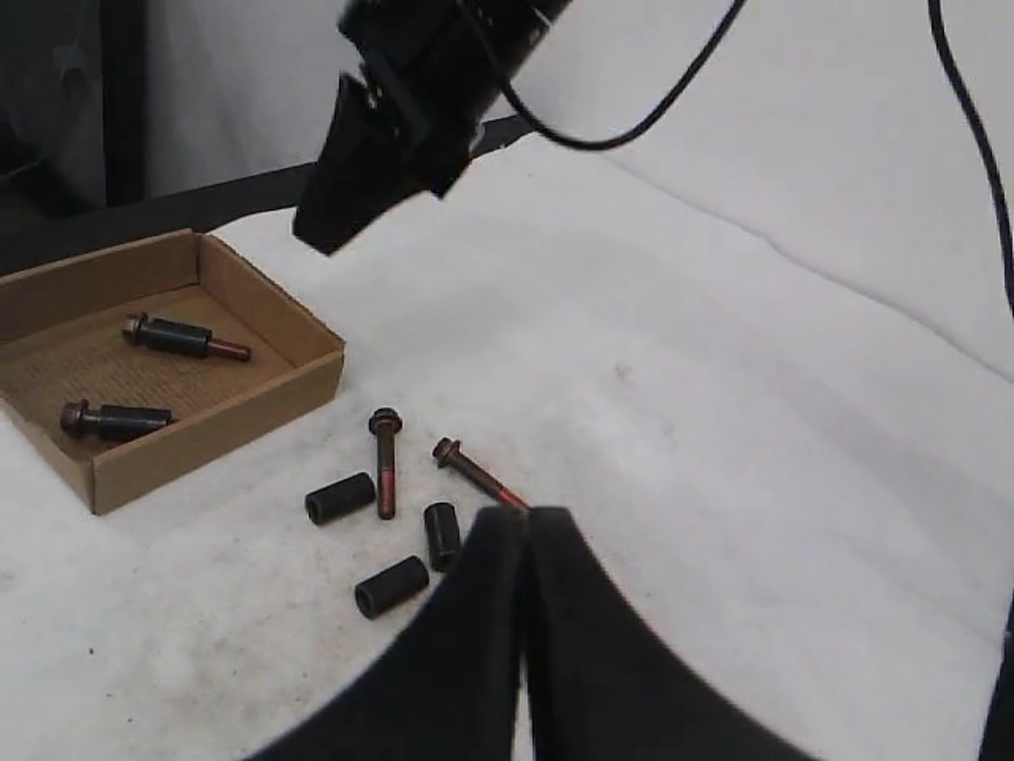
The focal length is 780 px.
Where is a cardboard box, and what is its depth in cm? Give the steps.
Pixel: (65, 352)
Opposite edges: (11, 417), (274, 285)
Size in the image = √((274 − 11)² + (417 − 285)²) = 294 px
Physical size ≈ 16.8 cm
Depth = focal length × physical size / size in the image = 780 × 16.8 / 294 = 44.6 cm
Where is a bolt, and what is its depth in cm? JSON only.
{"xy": [385, 424], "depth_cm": 47.4}
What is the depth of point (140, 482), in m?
0.40
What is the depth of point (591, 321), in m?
0.65
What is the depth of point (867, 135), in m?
0.70
